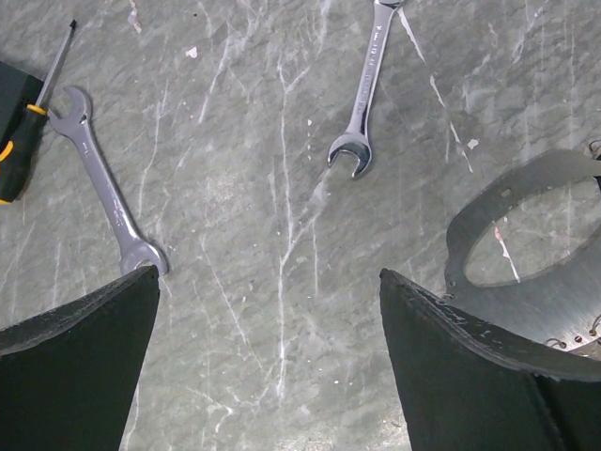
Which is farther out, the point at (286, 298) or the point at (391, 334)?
point at (286, 298)
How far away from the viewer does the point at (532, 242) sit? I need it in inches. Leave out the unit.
11.5
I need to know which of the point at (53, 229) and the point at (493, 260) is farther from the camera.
point at (53, 229)
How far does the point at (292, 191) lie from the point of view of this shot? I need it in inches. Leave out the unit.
13.3
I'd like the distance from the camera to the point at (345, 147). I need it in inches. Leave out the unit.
12.8
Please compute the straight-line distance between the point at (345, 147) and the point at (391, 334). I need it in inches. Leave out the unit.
8.5
